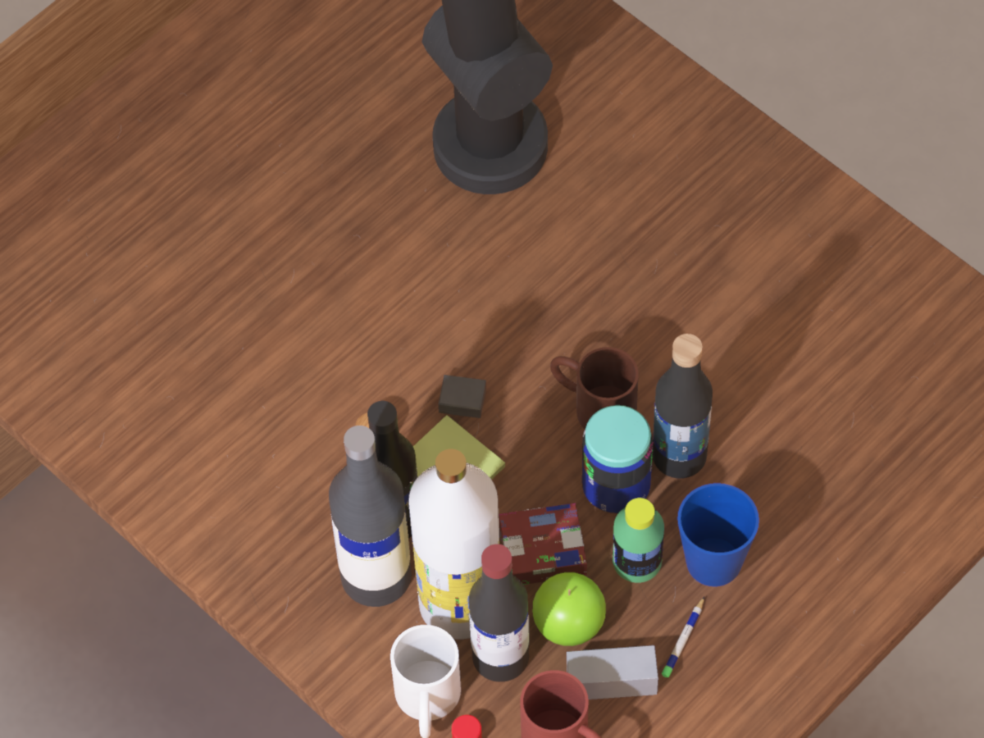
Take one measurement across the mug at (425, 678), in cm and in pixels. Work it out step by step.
True size: about 10.4 cm
Edges: (421, 626), (430, 725)
Size in pixels = sqrt((430 - 421)^2 + (725 - 626)^2) = 99 px
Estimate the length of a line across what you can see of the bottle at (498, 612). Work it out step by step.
True size: about 5.9 cm
Edges: (469, 613), (527, 612)
Size in pixels = sqrt((527 - 469)^2 + (613 - 612)^2) = 58 px
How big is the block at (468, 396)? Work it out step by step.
True size: about 4.9 cm
Edges: (440, 393), (484, 399)
Size in pixels = sqrt((484 - 440)^2 + (399 - 393)^2) = 44 px
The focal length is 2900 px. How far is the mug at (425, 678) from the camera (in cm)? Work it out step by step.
Depth = focal length * true size / size in pixels = 2900 * 10.4 / 99 = 304.6 cm
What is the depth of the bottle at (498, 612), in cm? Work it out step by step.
Depth = focal length * true size / size in pixels = 2900 * 5.9 / 58 = 295.0 cm
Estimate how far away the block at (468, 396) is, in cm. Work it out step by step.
Depth = focal length * true size / size in pixels = 2900 * 4.9 / 44 = 323.0 cm
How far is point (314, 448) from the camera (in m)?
3.179
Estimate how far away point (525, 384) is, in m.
3.214
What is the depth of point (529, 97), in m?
3.226
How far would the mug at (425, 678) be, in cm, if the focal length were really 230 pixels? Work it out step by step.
Depth = focal length * true size / size in pixels = 230 * 10.4 / 99 = 24.2 cm
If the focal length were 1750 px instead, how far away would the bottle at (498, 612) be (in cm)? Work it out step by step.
Depth = focal length * true size / size in pixels = 1750 * 5.9 / 58 = 178.0 cm
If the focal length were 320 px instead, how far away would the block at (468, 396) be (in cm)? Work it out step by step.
Depth = focal length * true size / size in pixels = 320 * 4.9 / 44 = 35.6 cm
